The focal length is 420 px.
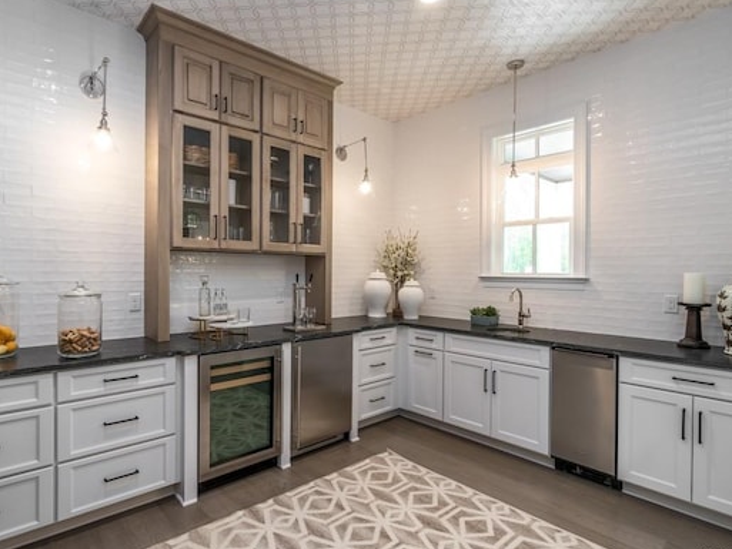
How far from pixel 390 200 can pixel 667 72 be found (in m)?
2.44

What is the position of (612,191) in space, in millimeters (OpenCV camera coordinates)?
(1774, -605, 3234)

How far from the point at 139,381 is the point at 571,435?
2678 mm

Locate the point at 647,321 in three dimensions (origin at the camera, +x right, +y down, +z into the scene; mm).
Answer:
(1907, 319, 3086)

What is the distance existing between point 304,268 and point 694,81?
3.02 m

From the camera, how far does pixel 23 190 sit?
7.44 ft

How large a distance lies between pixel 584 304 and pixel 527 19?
2.04 metres

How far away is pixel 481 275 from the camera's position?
3.89 m

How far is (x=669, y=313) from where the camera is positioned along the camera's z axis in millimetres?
2982

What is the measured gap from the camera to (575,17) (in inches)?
111

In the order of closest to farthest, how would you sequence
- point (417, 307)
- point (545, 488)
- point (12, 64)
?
point (12, 64) < point (545, 488) < point (417, 307)

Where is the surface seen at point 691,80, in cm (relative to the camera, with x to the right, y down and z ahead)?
(208, -126, 291)

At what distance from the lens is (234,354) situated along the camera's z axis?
257 cm

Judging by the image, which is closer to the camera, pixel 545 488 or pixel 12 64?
pixel 12 64

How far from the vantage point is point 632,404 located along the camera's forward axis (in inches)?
104

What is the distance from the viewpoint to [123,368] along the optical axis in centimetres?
216

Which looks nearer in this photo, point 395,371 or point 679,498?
point 679,498

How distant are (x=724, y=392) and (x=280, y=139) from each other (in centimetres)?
309

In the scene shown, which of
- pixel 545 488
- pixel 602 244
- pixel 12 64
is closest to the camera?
pixel 12 64

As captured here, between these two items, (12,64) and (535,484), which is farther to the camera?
(535,484)

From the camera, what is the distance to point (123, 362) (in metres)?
2.15

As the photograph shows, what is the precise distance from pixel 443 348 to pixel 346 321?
85 cm

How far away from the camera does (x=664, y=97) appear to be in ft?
9.87
